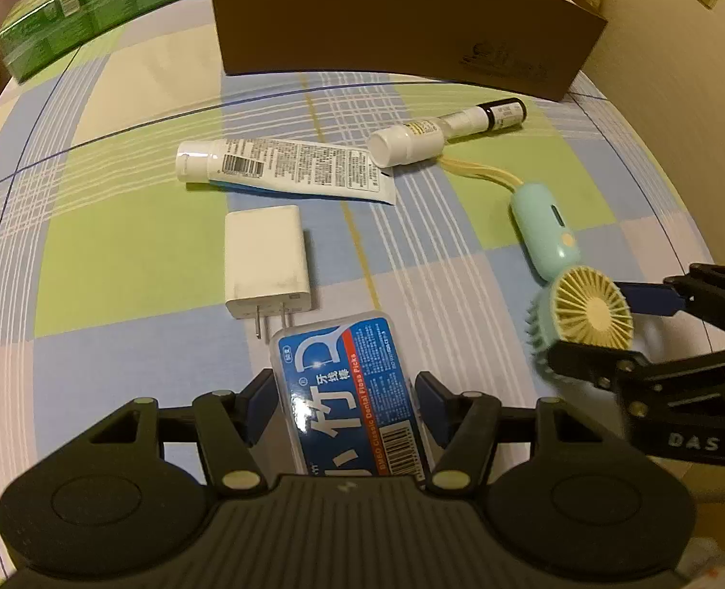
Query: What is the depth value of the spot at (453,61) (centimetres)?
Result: 26.6 centimetres.
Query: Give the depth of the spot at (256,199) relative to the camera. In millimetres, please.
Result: 213 millimetres.
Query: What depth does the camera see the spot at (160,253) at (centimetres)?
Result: 19.2 centimetres.
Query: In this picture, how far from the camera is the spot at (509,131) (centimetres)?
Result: 26.8 centimetres.
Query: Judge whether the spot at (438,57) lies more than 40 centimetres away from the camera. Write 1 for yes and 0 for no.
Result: 0
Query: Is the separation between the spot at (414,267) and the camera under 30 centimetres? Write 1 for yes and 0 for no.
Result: 1
